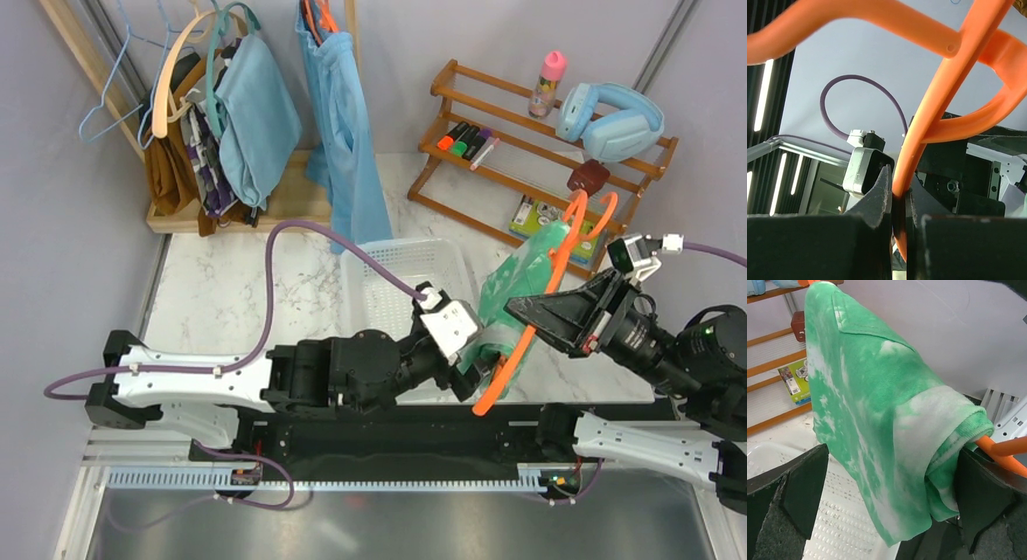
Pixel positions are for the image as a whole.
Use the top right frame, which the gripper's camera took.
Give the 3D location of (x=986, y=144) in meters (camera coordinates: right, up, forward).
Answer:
(0.094, -0.005, 0.209)

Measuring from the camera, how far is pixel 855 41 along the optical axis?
821 mm

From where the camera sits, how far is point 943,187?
226 mm

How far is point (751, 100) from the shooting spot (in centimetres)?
244.8

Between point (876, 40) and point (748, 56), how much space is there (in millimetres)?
812

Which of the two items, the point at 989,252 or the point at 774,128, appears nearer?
the point at 989,252

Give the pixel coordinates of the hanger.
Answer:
[936, 96]

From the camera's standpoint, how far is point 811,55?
84.4cm

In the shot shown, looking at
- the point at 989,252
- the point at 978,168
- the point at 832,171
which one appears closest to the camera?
the point at 989,252

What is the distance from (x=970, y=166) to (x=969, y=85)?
26.53 inches

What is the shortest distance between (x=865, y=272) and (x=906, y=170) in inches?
1.91

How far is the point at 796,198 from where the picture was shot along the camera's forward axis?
426.5 cm

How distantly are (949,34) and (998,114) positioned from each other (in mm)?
37

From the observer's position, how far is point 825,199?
440.3 cm

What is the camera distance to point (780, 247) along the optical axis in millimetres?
33

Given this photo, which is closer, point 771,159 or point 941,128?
point 941,128

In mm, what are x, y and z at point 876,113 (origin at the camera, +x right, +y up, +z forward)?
(-40, 102, 879)

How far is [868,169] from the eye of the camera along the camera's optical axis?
7.95 inches
